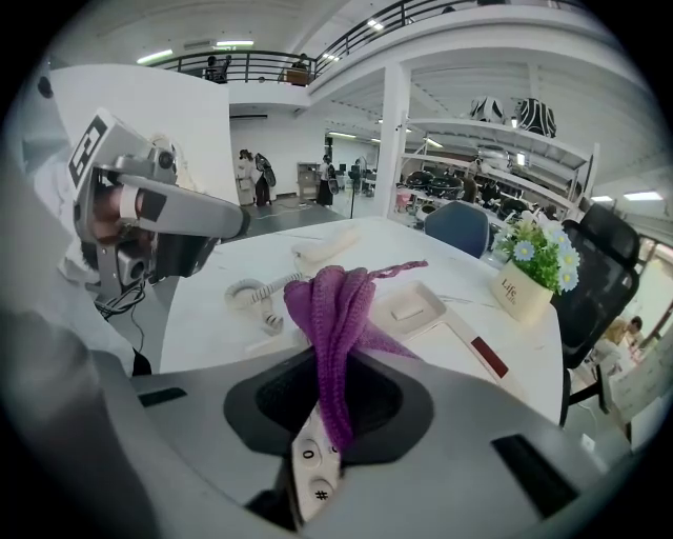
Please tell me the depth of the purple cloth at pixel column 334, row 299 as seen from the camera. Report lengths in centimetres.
10.1
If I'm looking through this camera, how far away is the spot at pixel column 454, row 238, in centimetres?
84.6
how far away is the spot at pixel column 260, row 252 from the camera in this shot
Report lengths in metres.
0.359
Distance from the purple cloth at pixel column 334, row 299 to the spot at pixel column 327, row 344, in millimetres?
29
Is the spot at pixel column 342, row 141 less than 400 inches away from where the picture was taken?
Yep.
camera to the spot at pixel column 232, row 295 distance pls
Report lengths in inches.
8.7
